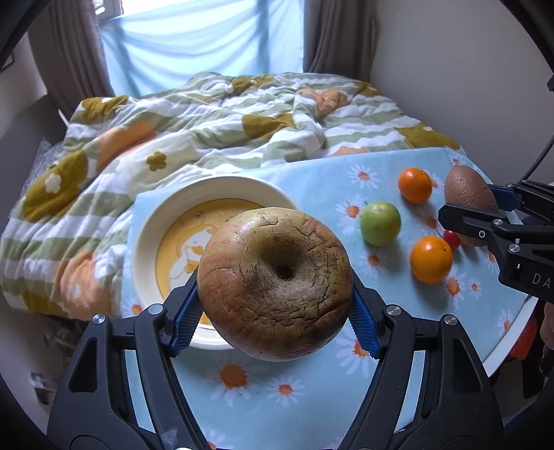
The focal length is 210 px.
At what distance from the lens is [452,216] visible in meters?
0.10

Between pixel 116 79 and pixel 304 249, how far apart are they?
1.58 m

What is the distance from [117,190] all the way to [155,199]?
1.164 feet

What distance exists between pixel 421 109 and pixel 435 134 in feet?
1.50

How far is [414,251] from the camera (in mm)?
204

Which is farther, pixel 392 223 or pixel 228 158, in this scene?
pixel 228 158

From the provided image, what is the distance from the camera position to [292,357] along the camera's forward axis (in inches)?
2.68

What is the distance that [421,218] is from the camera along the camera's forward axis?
263 mm

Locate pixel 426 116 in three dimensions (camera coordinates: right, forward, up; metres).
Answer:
(0.770, 0.809, 0.487)

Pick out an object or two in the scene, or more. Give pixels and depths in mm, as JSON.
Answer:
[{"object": "round green fruit", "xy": [380, 223], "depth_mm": 213}]

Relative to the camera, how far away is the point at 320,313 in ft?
0.23

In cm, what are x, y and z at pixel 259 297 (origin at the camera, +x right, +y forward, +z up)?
(-0.6, 6.9, -3.0)

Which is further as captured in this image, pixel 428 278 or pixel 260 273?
pixel 428 278

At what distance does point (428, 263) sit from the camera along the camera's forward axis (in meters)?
0.18

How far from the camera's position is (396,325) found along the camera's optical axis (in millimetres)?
60

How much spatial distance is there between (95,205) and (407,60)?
1503 millimetres

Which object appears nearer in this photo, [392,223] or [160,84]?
[392,223]

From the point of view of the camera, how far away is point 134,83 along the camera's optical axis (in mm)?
994
